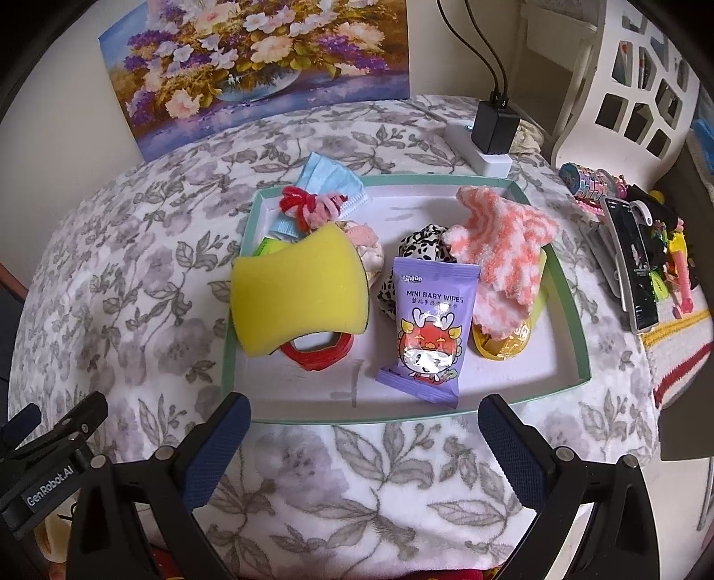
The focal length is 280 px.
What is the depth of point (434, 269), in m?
0.184
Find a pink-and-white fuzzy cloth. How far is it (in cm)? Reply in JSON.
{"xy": [504, 236], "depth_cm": 16.9}
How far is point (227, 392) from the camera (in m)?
0.182
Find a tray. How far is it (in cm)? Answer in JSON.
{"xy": [343, 393], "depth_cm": 20.0}
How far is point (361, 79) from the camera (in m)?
0.360
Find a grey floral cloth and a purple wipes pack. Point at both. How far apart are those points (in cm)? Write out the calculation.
Grey floral cloth: at (125, 312), depth ≈ 24.5 cm
Purple wipes pack: at (435, 295), depth ≈ 18.1 cm
Gap across the image ≈ 34.2 cm
Depth gap = 24.5 - 18.1 = 6.4 cm
Total distance = √(gap across the image² + depth gap²) = √(34.2² + 6.4²) = 34.8 cm
